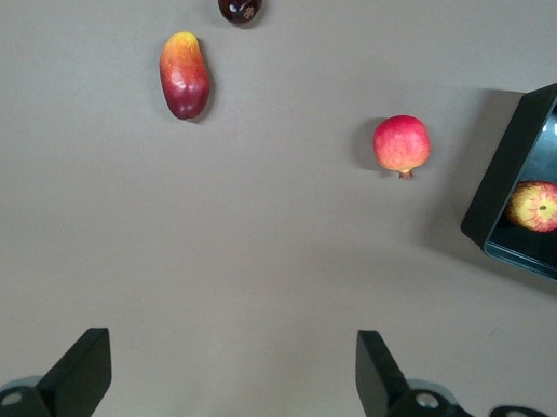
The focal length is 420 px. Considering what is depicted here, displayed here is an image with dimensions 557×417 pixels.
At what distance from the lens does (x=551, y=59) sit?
1.975 ft

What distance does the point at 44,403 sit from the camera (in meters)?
0.10

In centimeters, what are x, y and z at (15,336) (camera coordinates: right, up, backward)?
(-45.1, -22.1, -69.9)

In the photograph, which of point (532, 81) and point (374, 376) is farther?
point (532, 81)

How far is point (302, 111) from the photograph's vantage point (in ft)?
2.04

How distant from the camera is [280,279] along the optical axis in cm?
66.9

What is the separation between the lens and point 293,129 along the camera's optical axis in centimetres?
62.6

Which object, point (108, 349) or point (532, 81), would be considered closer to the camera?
point (108, 349)

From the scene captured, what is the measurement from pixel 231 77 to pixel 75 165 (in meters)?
0.28

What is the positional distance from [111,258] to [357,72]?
48.1 cm

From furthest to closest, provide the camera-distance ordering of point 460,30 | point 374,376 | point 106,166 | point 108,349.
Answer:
1. point 106,166
2. point 460,30
3. point 108,349
4. point 374,376

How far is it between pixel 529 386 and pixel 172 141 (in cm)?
68.5

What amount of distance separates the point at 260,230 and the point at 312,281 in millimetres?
116

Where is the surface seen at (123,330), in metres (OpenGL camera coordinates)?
(-0.259, -0.204, -0.692)

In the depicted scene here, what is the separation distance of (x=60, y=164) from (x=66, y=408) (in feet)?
2.01

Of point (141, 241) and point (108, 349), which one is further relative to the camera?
point (141, 241)

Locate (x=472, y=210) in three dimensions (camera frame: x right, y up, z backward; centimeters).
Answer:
(28.5, -0.3, -62.7)

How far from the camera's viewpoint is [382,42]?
601 millimetres

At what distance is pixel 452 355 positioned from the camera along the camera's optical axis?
68.4 cm

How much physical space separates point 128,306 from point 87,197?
0.19 metres

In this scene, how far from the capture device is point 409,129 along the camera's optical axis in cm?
55.8

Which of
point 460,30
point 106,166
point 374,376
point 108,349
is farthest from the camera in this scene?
point 106,166

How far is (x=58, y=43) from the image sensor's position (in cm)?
61.0
